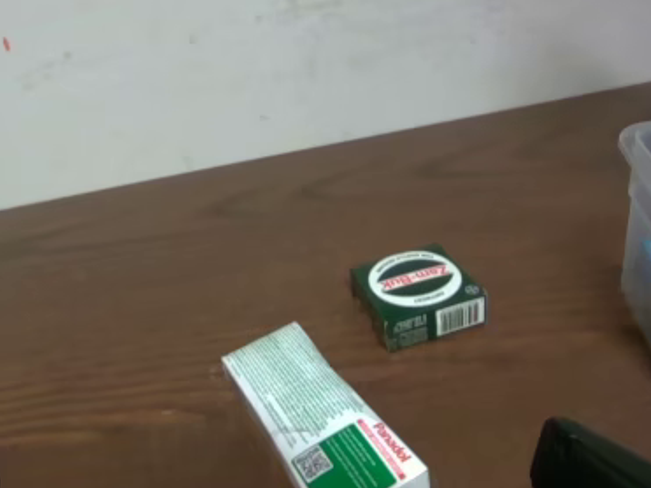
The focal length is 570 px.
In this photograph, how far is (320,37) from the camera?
0.556m

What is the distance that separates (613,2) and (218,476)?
1.856 feet

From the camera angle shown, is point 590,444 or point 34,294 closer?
point 590,444

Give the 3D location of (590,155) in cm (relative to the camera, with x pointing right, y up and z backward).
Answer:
(22.4, 7.6, -52.1)

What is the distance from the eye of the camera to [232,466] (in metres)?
0.288

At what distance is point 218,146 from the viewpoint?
0.596m

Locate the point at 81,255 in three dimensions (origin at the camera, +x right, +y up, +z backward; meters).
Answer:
(-0.219, -0.010, -0.487)

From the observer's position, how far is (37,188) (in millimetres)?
587

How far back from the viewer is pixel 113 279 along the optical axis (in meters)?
0.448

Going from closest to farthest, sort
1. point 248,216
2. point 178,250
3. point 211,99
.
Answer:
point 178,250
point 248,216
point 211,99

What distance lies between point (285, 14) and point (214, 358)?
1.130ft

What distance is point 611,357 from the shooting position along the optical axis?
326 millimetres

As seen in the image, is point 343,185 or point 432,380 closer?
point 432,380

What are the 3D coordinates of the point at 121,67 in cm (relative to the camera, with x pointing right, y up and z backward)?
(-20.0, 17.3, -53.8)

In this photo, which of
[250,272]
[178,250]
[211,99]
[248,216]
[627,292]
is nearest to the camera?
[627,292]

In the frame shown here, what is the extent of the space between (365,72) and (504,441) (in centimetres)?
40.0

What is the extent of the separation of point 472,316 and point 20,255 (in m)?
0.402

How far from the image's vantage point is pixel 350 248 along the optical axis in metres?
0.445

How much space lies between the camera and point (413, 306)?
34.2 centimetres

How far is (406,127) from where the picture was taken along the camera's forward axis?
0.620m

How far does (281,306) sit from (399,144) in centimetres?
26.7

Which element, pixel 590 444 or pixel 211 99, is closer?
pixel 590 444

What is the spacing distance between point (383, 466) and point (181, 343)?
0.576 ft
